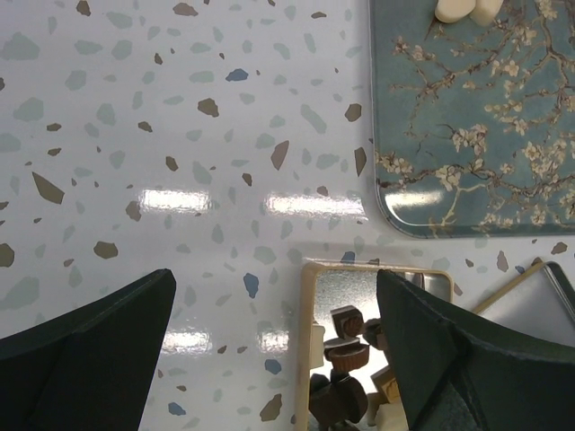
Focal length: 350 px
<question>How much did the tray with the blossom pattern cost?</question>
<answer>Can't tell from the photo.</answer>
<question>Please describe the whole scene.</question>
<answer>Two dark gripper fingers reach in from the bottom over a glossy white surface speckled with grey, brown and blue. A blue-green tray with a blossom branch pattern sits at the upper right, with a couple of cream-coloured pieces on it. Below it is a light-rimmed container holding dark brown and cream-coloured pieces.</answer>
<question>Is the surface at column 54, row 70 farther from the camera than the surface at column 487, row 75?</question>
<answer>No.</answer>
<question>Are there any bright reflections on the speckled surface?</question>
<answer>Yes, several bright white patches of light reflect off the glossy surface.</answer>
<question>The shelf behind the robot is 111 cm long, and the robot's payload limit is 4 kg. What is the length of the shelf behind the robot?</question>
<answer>The shelf behind the robot is 111 cm long.</answer>
<question>Say the depth of the surface at column 489, row 87. Use cm.</question>
<answer>33.7</answer>
<question>what is distance between the point at column 306, row 332 and the surface at column 212, row 56
Use cm.</question>
<answer>24.9</answer>
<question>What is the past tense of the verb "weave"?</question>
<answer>Wove (sometimes weaved).</answer>
<question>If I'm looking through this camera, how far away is the point at column 306, row 332 in cm?</question>
<answer>28.3</answer>
